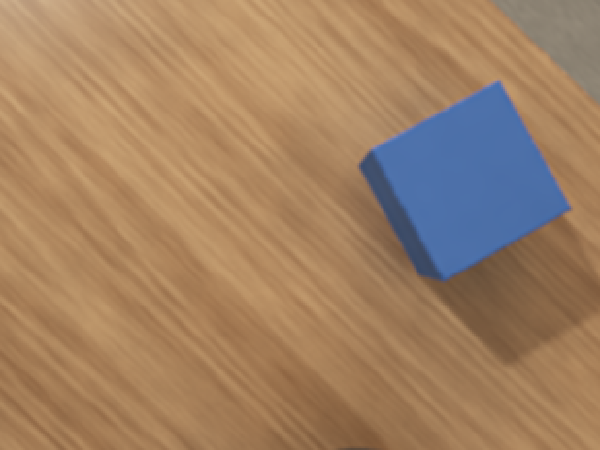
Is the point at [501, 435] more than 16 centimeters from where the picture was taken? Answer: Yep.
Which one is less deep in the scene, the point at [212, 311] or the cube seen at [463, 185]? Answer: cube seen at [463, 185]
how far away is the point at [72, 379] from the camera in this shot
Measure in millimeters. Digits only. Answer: 232
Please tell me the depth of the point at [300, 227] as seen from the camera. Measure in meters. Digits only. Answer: 0.233
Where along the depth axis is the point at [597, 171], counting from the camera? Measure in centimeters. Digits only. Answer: 23.4
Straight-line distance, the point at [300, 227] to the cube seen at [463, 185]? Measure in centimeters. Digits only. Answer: 6.4
